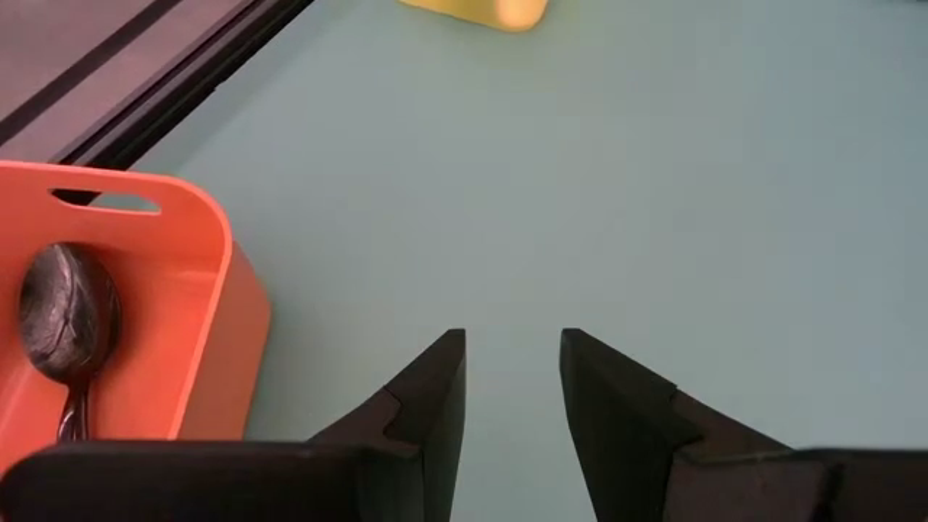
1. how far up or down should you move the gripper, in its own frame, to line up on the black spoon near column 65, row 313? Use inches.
Move 1.6 inches down.
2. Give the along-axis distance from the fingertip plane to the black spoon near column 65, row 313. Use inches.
The black spoon near column 65, row 313: 3.9 inches.
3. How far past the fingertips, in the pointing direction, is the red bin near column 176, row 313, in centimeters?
Around 12.4 centimeters forward.
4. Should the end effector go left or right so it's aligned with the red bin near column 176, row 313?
The red bin near column 176, row 313? left.
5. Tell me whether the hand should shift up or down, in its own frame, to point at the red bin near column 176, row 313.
You'd move down.
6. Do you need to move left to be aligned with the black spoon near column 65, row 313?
Yes
